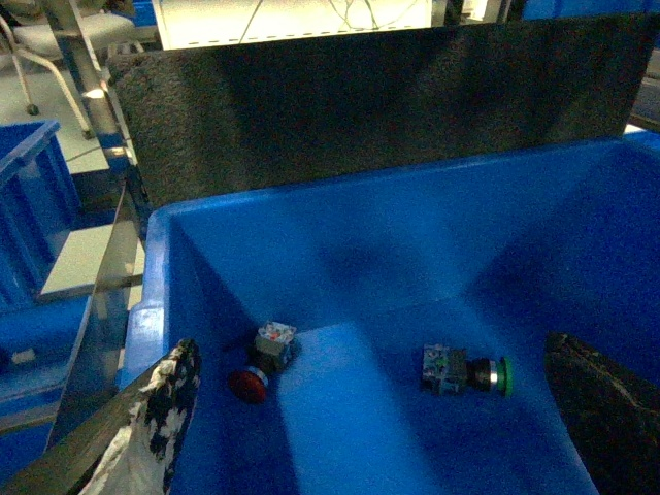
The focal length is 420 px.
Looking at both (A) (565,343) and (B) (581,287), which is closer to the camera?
(A) (565,343)

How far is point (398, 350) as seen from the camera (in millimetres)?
417

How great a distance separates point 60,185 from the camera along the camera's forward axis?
0.676 metres

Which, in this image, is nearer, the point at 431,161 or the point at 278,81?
the point at 278,81

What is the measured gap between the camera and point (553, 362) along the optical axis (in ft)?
0.318

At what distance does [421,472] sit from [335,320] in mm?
170

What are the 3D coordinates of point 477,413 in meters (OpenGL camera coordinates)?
(0.123, -0.136, -0.363)

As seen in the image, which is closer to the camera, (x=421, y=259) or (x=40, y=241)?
(x=421, y=259)

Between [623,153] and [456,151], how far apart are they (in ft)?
0.593

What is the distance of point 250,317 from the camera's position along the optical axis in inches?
15.94

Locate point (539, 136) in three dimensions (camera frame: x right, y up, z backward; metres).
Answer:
(0.200, 0.120, -0.409)

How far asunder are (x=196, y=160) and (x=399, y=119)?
17.1 centimetres

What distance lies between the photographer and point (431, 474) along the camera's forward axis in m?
0.324

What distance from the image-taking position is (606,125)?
0.428m

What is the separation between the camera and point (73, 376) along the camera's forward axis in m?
0.376

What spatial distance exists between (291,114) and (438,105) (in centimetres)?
12.9

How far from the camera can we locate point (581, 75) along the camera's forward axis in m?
0.386
